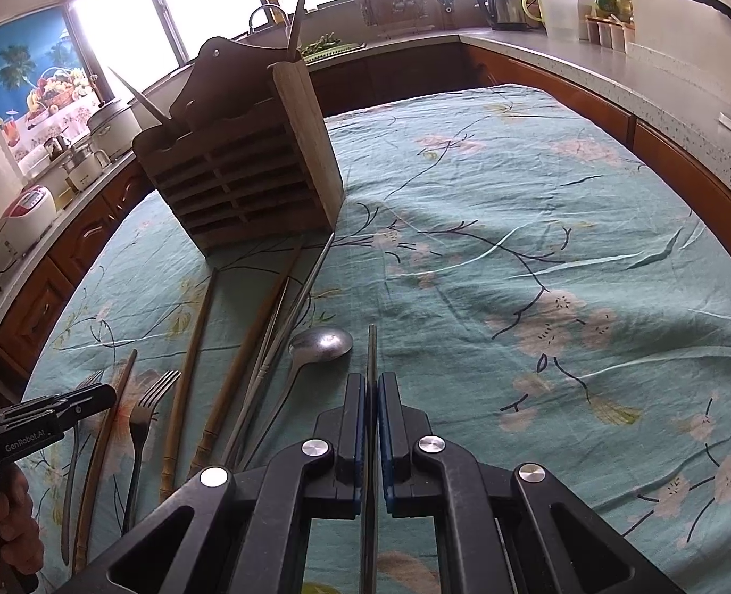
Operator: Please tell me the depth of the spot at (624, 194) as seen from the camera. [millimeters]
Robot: 181 mm
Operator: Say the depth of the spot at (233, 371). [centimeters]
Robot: 17.0 cm
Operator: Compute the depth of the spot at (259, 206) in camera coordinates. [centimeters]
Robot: 22.7 cm
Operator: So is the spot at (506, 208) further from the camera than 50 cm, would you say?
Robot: no
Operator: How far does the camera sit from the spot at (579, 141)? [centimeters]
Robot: 24.3 cm
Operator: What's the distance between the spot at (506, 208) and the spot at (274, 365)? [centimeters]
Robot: 17.8 cm
